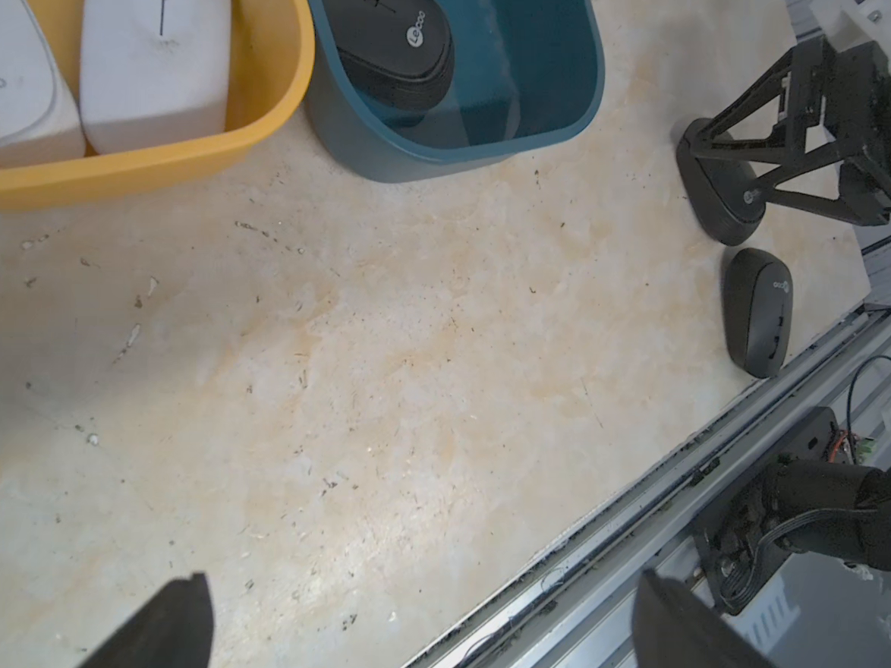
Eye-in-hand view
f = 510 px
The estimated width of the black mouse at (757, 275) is 2.3 in.
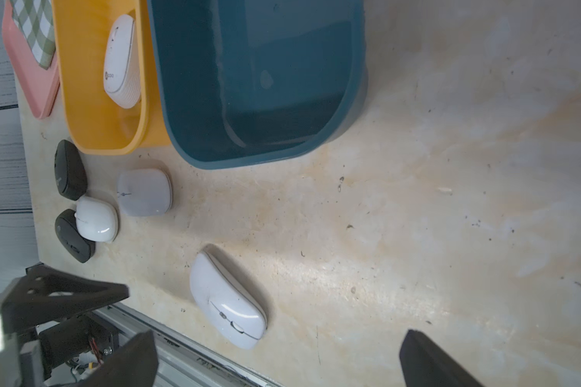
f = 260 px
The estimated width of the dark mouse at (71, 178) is 1.9 in.
